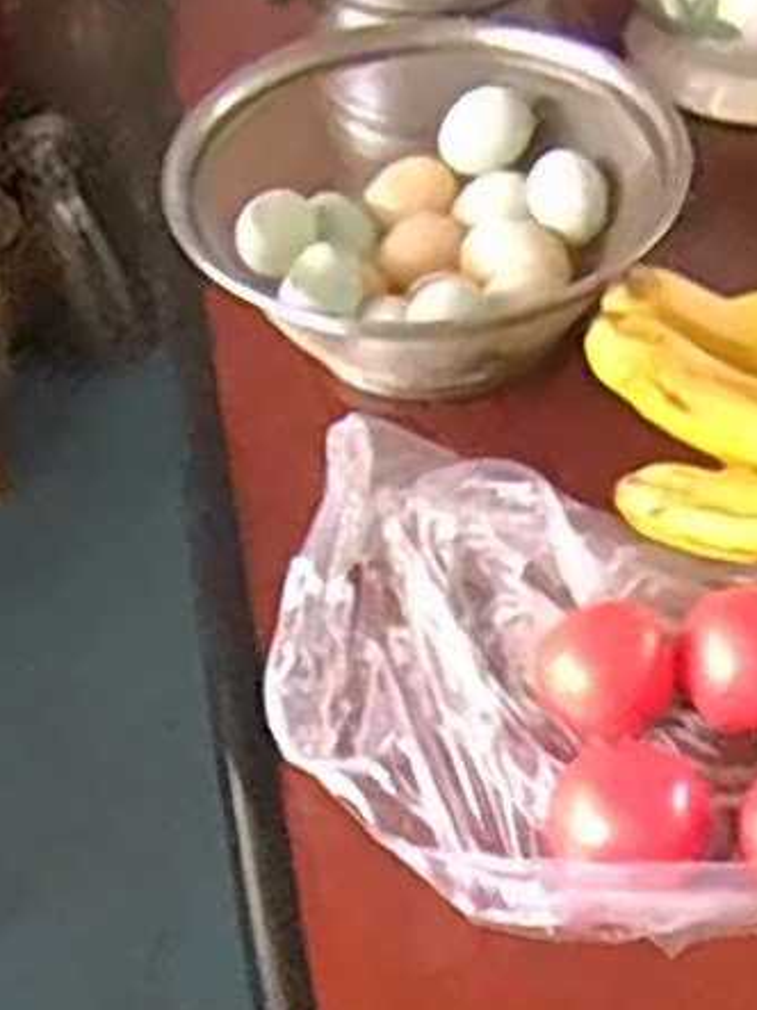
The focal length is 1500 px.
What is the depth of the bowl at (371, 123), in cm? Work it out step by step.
Edge pixels: (161, 194), (689, 194)
True span ≈ 26.7 cm
Span in the image = 689 − 161 = 528 px
Depth = focal length × true span ÷ span in the image = 1500 × 26.7 ÷ 528 = 75.9 cm
